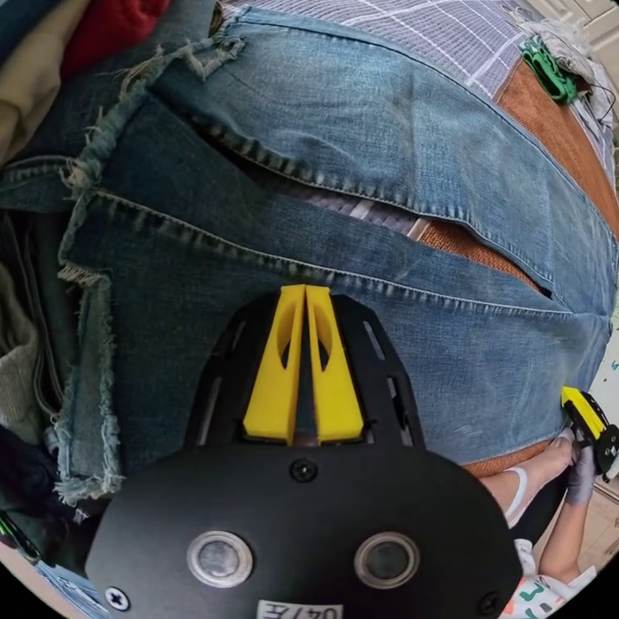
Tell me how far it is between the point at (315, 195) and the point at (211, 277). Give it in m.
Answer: The distance from the point at (315, 195) to the point at (211, 277) is 0.141 m.
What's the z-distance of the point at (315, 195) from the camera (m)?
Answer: The picture puts the point at (315, 195) at a depth of 0.240 m.
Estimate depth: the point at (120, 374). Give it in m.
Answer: The z-distance from the camera to the point at (120, 374) is 0.158 m.
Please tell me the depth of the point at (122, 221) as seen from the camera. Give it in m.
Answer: The estimated depth of the point at (122, 221) from the camera is 0.118 m.
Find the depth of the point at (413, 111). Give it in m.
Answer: The point at (413, 111) is at a depth of 0.240 m.
